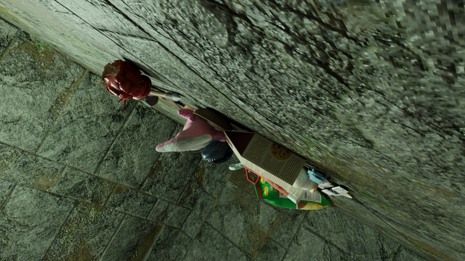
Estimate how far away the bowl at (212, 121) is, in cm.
86.7
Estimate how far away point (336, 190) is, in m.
0.925
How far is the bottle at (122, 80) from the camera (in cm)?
84.2
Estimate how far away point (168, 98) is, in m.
1.114
